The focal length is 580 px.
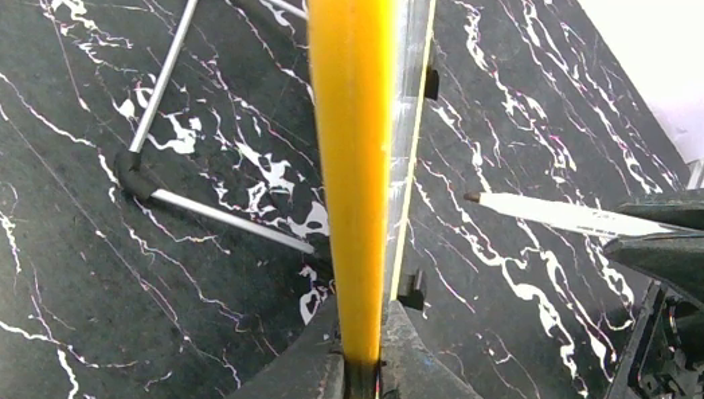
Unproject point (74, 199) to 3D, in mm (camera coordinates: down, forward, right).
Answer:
(0, 254, -119)

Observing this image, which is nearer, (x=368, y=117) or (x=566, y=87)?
(x=368, y=117)

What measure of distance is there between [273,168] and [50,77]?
114 millimetres

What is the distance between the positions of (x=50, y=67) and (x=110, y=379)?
0.14m

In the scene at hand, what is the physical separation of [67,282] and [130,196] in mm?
49

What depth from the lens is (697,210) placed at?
212mm

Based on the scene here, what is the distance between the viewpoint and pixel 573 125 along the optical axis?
0.54 m

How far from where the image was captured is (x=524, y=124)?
49.3 centimetres

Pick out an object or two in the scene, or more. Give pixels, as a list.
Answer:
- thin wire stand (202, 203)

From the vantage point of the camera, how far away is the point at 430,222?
379 mm

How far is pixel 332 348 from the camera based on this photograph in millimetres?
104

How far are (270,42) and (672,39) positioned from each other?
503 mm

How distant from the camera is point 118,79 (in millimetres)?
289

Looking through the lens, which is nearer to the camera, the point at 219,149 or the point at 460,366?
the point at 219,149

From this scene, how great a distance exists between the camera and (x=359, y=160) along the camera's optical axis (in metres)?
0.07

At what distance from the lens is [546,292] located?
424 mm

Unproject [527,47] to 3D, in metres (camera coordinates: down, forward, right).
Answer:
(-0.140, 0.545, 0.164)

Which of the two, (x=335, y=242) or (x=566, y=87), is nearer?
(x=335, y=242)
